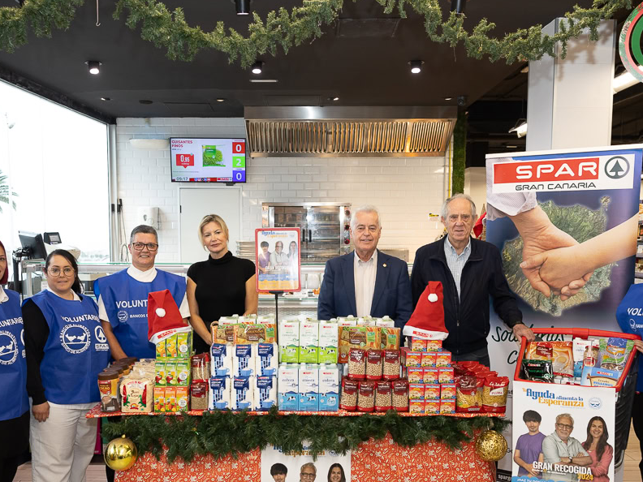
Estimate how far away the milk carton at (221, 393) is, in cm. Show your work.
Edge pixels: (219, 376), (219, 410)
Physical size ≈ 16.2 cm
Apparent size = 410 - 376 = 34 px
Focal length ≈ 590 px
Distance from the camera = focal length * physical size / apparent size = 590 * 16.2 / 34 = 281.1 cm
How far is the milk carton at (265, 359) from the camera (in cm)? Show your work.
Edge pixels: (267, 342), (267, 376)
Physical size ≈ 15.9 cm
Apparent size = 376 - 342 = 34 px
Distance from the camera = focal length * physical size / apparent size = 590 * 15.9 / 34 = 275.9 cm
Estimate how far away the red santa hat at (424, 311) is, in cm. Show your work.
Edge pixels: (429, 281), (429, 340)
Physical size ≈ 28.2 cm
Apparent size = 340 - 281 = 59 px
Distance from the camera = focal length * physical size / apparent size = 590 * 28.2 / 59 = 282.0 cm
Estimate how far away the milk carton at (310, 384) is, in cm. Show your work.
Edge pixels: (308, 363), (308, 411)
Physical size ≈ 23.1 cm
Apparent size = 411 - 363 = 48 px
Distance from the camera = focal length * physical size / apparent size = 590 * 23.1 / 48 = 283.9 cm
